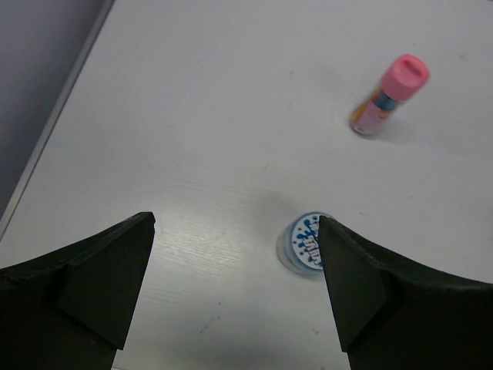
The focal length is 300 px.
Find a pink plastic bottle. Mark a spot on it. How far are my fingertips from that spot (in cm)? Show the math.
Where the fingertips would meet: pixel (234, 221), depth ≈ 14.9 cm
Pink plastic bottle: pixel (408, 73), depth ≈ 32.6 cm
Forward = object depth - fingertip depth = 32.6 - 14.9 = 17.7 cm
Right of the fingertips ≈ 18.2 cm
Down from the fingertips ≈ -14.1 cm
Distance = √(forward² + right² + down²) = √(17.7² + 18.2² + (-14.1)²) = 29.0 cm
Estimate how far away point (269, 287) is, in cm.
36.5
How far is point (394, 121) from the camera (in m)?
0.451
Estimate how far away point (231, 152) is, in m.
0.413
